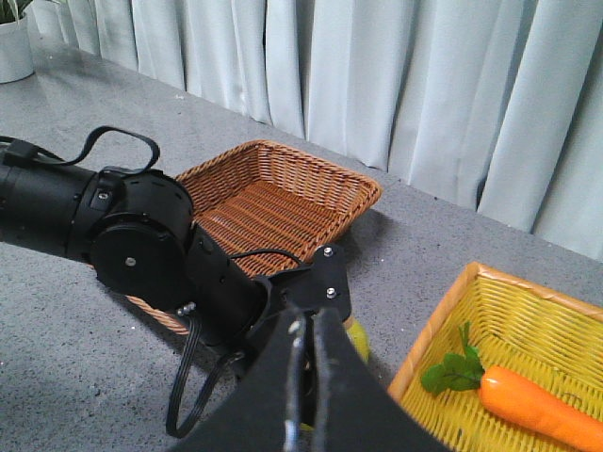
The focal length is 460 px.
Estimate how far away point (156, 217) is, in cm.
26.1
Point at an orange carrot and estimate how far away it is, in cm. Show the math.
Pixel: (510, 395)
Edges: (534, 430), (551, 395)
Span in pixels = sqrt((551 - 534)^2 + (430 - 395)^2) = 39 px
Physical span ≈ 3.3 cm
Distance = focal length * physical span / span in pixels = 460 * 3.3 / 39 = 38.9 cm
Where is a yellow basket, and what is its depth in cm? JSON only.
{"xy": [532, 330], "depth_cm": 46.1}
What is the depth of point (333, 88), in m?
0.75
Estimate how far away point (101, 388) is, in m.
0.43
